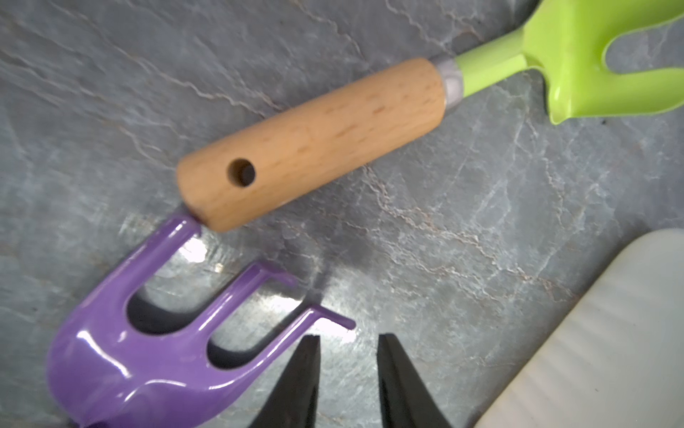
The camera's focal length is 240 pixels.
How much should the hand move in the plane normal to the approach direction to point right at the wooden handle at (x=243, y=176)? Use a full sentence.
The in-plane displacement between the gripper axis and the wooden handle amounts to 2.8 centimetres left and 6.6 centimetres up.
